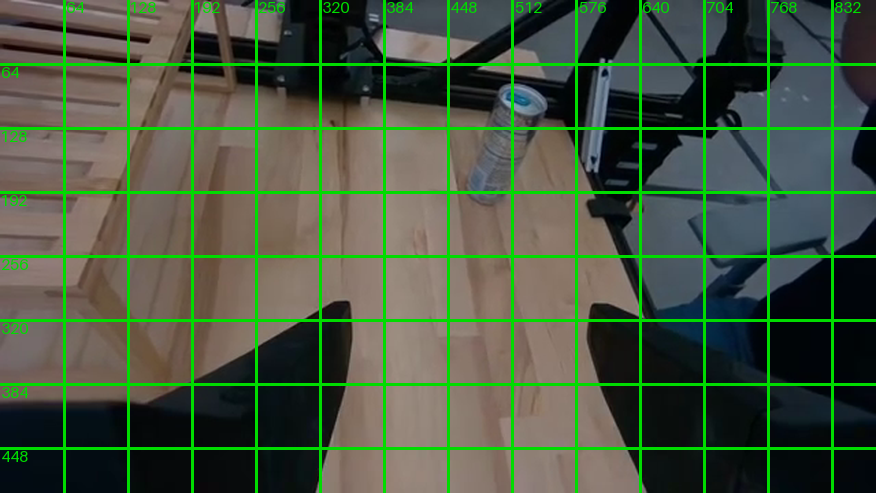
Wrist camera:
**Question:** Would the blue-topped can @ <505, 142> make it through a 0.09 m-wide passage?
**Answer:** yes

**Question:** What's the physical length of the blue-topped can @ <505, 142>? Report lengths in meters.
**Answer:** 0.142

